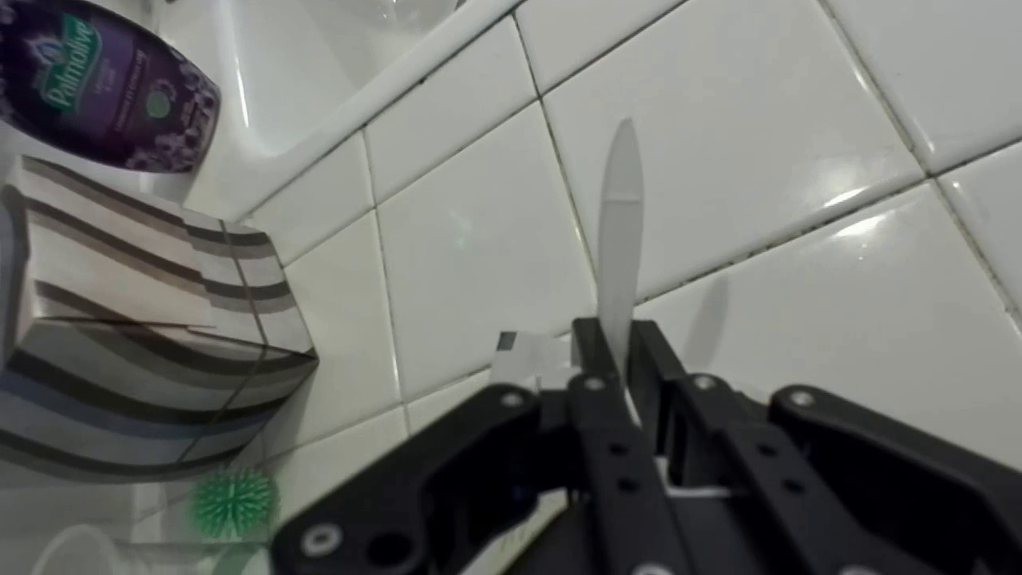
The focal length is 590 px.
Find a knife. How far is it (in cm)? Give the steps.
Position in the image: (620, 231)
Opposite edges: (597, 245), (641, 247)
Size in pixels = sqrt((641 - 597)^2 + (247 - 245)^2) = 44 px
True size: about 1.2 cm
Distance from the camera = focal length * true size / size in pixels = 590 * 1.2 / 44 = 16.1 cm
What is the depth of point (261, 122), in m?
0.46
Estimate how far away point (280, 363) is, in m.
0.31
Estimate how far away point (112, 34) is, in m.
0.40
